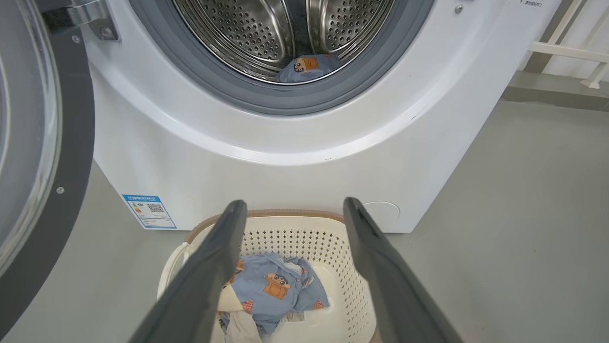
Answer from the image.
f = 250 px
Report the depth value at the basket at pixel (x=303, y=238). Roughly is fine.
0.46 meters
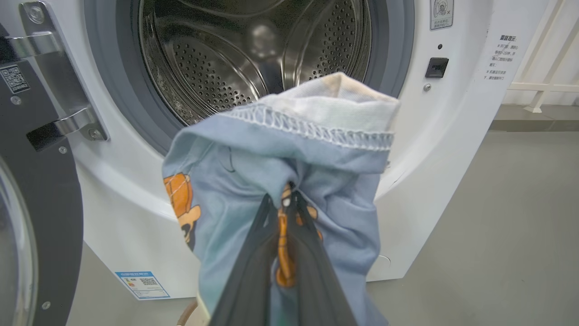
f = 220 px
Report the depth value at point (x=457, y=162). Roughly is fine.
0.31 meters
